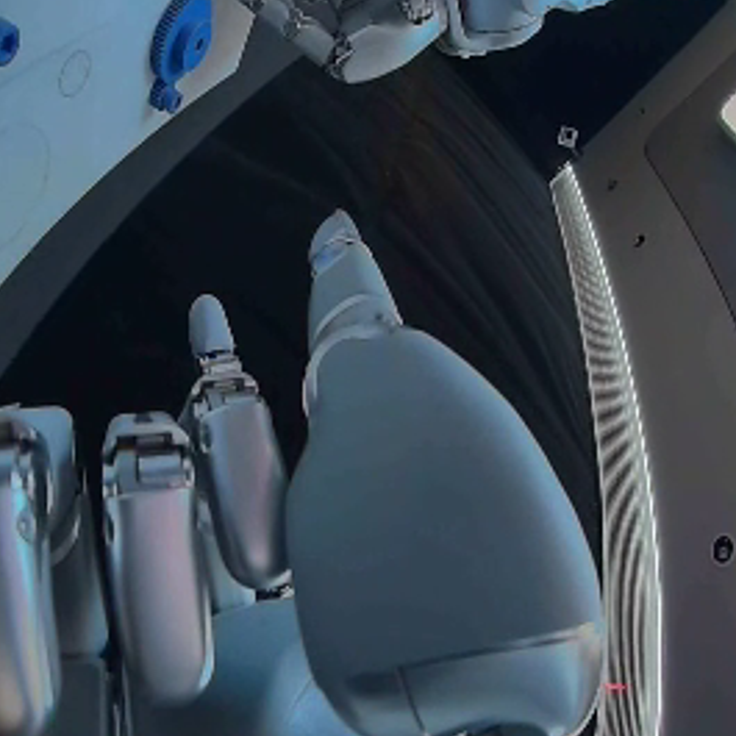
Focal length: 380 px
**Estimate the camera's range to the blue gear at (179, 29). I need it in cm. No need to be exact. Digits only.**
19

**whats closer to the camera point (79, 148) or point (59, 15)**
point (59, 15)

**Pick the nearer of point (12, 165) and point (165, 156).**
point (12, 165)

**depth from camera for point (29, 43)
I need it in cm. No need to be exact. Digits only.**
10

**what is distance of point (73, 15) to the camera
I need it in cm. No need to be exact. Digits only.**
11

